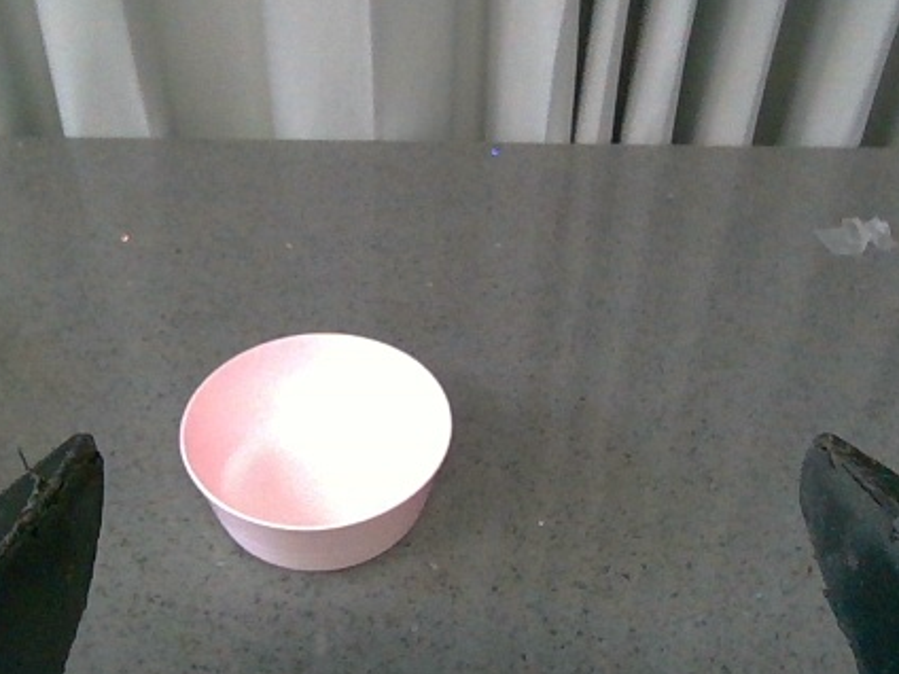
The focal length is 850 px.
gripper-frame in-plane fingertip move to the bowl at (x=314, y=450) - Left 43 mm, down 221 mm
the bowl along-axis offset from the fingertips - 245 mm
